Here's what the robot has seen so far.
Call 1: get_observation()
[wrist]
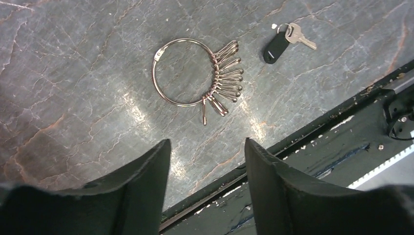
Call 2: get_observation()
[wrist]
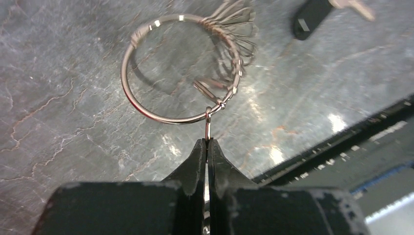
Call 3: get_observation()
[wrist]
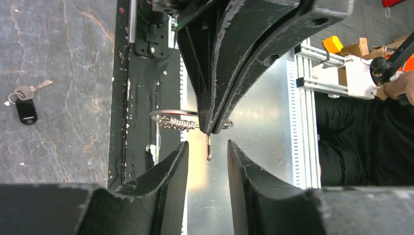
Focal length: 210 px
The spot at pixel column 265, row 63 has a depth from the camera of 117 mm.
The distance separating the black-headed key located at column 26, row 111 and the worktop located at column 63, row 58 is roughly 107 mm.
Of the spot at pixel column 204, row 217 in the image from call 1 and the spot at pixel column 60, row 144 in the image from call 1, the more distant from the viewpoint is the spot at pixel column 204, row 217 in the image from call 1.
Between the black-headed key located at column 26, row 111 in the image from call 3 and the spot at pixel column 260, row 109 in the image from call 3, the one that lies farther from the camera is the spot at pixel column 260, row 109 in the image from call 3.
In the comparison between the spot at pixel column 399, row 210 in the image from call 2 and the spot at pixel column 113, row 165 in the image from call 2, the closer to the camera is the spot at pixel column 113, row 165 in the image from call 2.
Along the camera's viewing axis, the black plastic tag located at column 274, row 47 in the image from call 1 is 273 mm out.
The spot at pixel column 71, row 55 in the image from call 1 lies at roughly 237 mm from the camera.
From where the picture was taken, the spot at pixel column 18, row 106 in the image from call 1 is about 238 mm away.
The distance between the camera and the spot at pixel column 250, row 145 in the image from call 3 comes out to 552 mm.
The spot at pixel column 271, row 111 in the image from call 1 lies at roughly 300 mm from the camera.
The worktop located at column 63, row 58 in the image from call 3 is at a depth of 374 mm.
